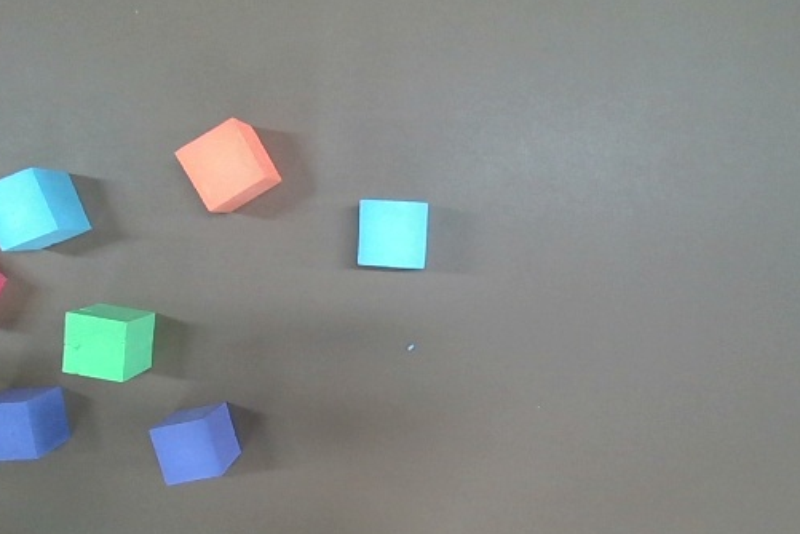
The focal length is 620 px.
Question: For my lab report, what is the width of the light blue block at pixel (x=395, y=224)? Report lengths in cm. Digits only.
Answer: 6.0

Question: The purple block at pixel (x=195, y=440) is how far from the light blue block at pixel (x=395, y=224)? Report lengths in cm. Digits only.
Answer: 28.1

